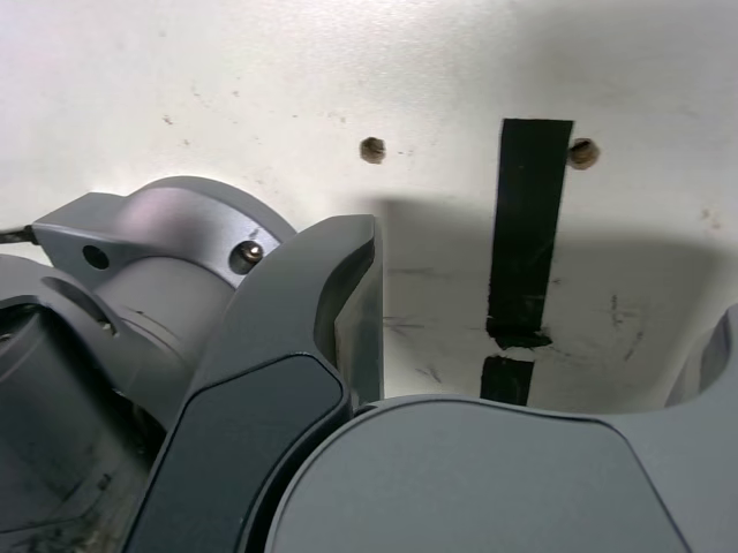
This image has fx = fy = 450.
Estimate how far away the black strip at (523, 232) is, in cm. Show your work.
Real span: about 1.9 cm
Edges: (493, 230), (555, 235)
Span in the image = sqrt((555 - 493)^2 + (235 - 230)^2) = 62 px
Distance = focal length * real span / span in the image = 450 * 1.9 / 62 = 13.8 cm
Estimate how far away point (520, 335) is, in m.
0.170
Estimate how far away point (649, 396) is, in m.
0.169
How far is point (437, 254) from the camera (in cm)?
15.8
